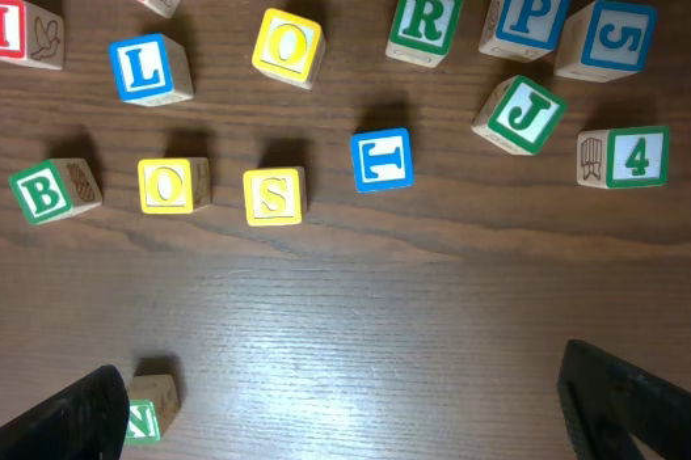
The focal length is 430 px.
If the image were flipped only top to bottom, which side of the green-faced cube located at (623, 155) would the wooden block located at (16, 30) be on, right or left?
left
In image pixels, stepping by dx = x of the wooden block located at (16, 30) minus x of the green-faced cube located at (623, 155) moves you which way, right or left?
left
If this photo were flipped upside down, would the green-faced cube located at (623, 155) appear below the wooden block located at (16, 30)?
no
